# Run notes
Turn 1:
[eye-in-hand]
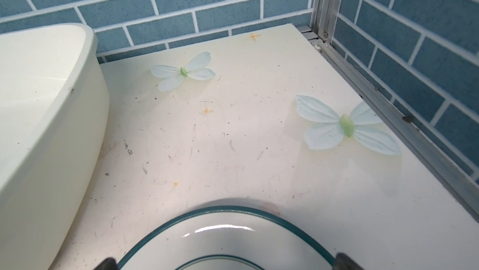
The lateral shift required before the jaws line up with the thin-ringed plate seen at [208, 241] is 8 millimeters left.
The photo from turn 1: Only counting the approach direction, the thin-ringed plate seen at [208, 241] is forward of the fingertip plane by 55 millimeters.
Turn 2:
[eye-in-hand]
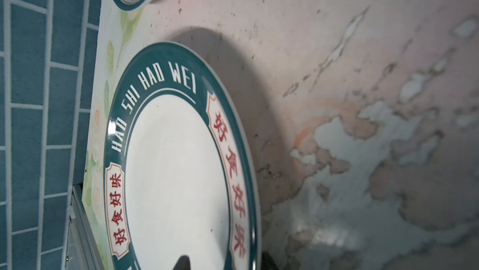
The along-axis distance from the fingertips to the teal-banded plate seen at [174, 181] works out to 54 millimeters.
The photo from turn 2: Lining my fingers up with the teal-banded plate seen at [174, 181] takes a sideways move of 28 millimeters left.
